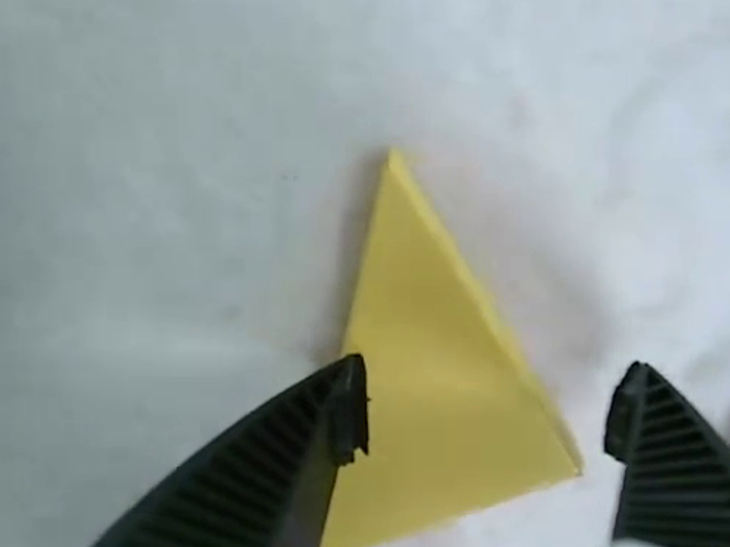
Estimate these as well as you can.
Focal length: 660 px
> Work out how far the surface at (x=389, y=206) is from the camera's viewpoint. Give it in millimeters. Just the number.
114
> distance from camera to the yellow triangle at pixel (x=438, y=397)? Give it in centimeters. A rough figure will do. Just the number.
14
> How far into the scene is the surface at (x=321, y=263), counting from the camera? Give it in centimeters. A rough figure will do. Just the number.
12
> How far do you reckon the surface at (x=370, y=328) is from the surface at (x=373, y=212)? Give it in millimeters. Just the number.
24
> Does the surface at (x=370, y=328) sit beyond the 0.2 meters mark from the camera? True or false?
False
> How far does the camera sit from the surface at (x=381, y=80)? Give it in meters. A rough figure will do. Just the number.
0.11
